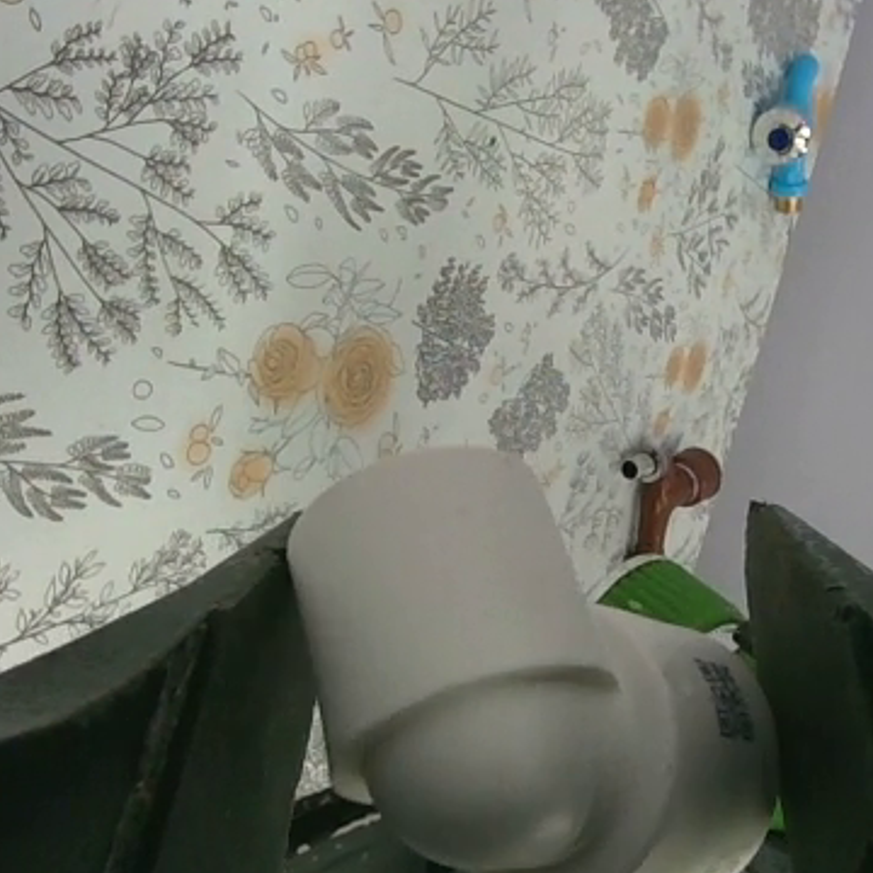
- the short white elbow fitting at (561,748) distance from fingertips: 2.1 in
